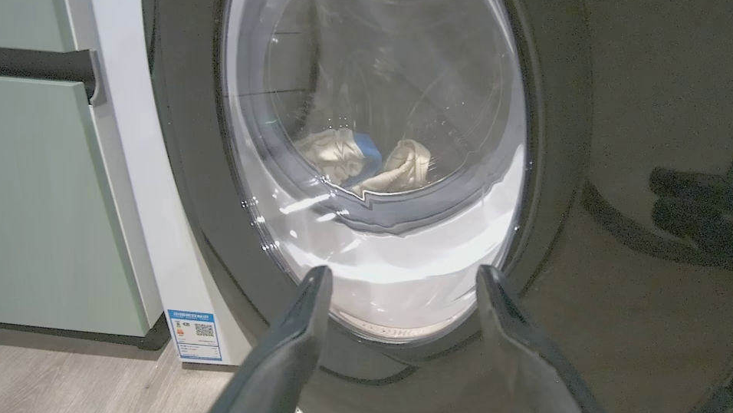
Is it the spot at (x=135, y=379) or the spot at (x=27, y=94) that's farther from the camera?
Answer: spot at (x=135, y=379)
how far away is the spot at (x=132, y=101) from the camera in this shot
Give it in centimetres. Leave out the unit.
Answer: 41.5
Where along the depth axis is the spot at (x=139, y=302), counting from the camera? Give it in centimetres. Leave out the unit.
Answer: 56.7
